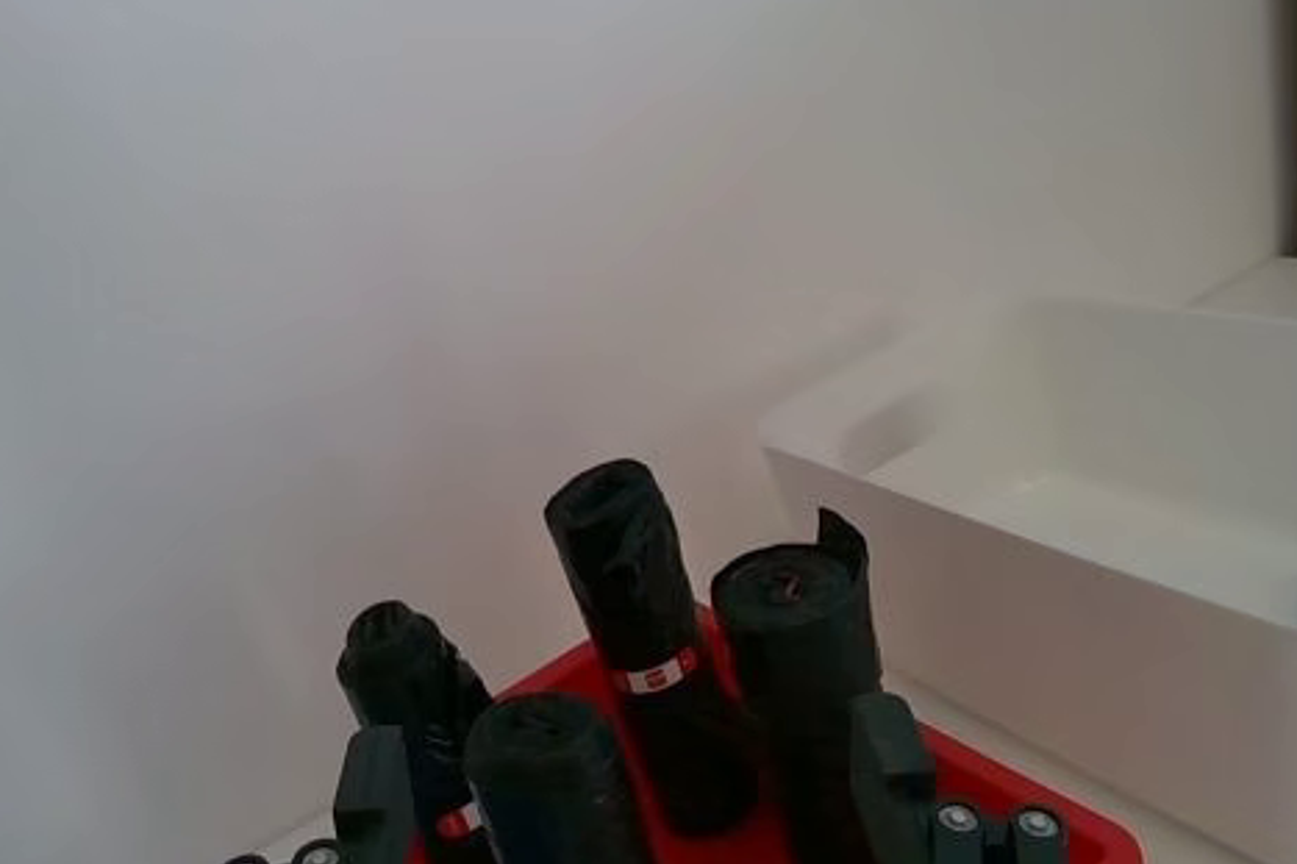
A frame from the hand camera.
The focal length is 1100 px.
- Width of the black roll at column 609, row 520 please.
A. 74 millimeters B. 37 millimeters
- B.
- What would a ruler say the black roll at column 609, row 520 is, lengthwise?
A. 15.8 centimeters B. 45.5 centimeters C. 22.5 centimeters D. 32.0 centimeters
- A.
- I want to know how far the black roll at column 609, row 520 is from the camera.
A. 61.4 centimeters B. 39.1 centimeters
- B.
